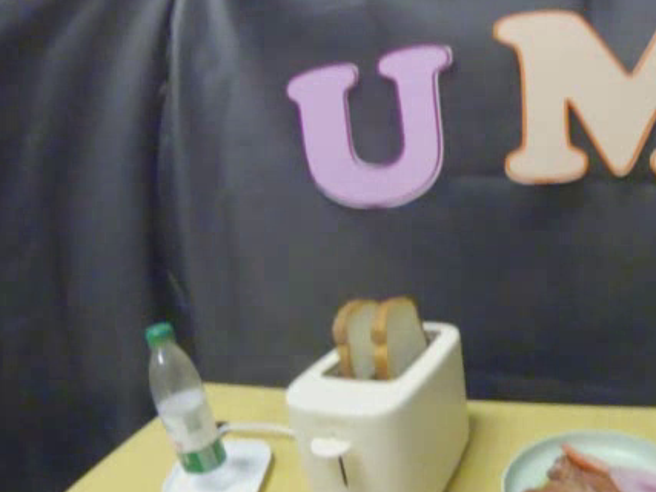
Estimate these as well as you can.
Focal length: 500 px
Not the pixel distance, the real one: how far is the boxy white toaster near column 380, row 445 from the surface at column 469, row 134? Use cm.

51.2 centimetres.

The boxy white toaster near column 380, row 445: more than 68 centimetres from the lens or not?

Nope.

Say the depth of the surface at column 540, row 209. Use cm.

65.9 centimetres.

